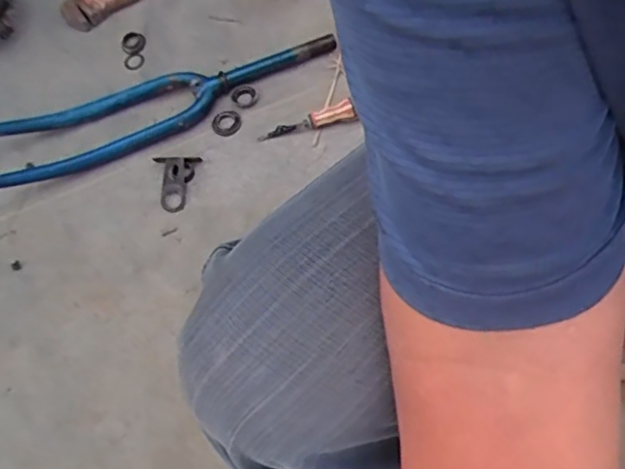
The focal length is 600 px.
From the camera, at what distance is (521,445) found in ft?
0.76

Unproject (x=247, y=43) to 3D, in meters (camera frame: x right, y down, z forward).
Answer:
(-0.100, -0.295, 0.925)

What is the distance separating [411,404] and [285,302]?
68mm

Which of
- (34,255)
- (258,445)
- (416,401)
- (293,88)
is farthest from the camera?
(293,88)

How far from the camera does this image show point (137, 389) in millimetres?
740

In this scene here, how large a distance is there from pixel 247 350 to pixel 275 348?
0.01 m

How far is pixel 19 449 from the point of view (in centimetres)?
71.3

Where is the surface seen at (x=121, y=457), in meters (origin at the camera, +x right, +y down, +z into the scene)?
(-0.224, 0.261, 0.701)

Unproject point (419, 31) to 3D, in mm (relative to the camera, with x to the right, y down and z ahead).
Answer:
(29, -54, 161)

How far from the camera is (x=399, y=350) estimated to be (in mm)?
249

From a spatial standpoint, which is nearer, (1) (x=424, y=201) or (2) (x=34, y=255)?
(1) (x=424, y=201)

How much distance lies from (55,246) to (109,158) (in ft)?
0.47

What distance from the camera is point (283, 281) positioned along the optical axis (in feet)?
0.88

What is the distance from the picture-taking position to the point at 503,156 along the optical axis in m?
0.18

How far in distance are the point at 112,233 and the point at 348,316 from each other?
0.63 metres

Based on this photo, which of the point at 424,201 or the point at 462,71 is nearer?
the point at 462,71

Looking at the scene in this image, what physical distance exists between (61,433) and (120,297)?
0.18 m

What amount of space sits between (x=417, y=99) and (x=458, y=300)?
0.08 meters

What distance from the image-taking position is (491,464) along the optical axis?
0.759 feet

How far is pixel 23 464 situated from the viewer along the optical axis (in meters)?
0.70

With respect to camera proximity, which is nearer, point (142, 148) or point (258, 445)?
point (258, 445)

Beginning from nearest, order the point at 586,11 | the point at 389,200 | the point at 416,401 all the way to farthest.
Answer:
the point at 586,11
the point at 389,200
the point at 416,401

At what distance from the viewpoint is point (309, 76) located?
89.6 cm
